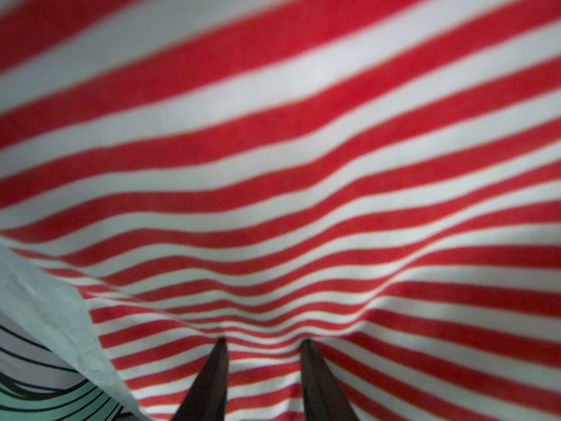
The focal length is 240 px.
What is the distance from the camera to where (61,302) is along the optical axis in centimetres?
11.2

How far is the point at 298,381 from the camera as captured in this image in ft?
0.378

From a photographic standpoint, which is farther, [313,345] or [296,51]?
[313,345]

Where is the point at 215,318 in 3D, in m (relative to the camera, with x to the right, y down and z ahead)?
(-0.026, 0.040, 0.091)

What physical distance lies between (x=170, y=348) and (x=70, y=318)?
66 millimetres

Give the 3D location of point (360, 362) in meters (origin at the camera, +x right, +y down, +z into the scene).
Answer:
(0.032, 0.058, 0.098)

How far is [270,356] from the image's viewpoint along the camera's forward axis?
106mm

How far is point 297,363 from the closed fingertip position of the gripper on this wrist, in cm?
2.9

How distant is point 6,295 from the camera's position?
4.54 inches

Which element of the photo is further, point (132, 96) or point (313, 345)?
point (313, 345)

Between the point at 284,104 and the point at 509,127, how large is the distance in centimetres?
4.7

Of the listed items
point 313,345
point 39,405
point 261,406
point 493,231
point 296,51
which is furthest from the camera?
point 39,405

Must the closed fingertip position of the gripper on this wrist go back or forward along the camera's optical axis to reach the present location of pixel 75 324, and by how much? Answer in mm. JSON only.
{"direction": "forward", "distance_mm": 29}

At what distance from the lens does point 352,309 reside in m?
0.091

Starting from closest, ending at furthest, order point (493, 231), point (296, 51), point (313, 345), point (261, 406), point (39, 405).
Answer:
point (296, 51) → point (493, 231) → point (313, 345) → point (261, 406) → point (39, 405)

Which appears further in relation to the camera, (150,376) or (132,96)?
(150,376)

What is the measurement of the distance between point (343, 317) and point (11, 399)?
0.241 meters

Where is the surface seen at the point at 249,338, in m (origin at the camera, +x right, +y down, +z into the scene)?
(-0.014, 0.051, 0.098)

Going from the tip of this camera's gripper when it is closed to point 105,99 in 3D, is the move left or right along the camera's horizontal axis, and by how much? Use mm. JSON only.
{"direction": "left", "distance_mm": 27}

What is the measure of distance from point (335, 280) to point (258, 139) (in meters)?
0.055

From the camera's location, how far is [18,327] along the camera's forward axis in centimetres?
14.8

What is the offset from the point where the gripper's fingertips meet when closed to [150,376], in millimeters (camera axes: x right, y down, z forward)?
(-54, 23, 16)

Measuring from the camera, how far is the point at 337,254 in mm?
78

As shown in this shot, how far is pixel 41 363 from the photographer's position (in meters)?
0.164

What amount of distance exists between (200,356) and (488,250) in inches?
4.45

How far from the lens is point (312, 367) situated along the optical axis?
0.077 metres

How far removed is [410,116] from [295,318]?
73mm
